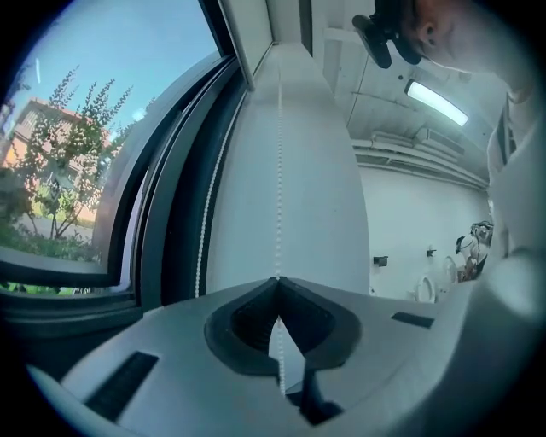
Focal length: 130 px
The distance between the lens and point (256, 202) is 18 cm.
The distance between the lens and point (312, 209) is 17 cm.
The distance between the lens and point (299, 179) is 18 cm.
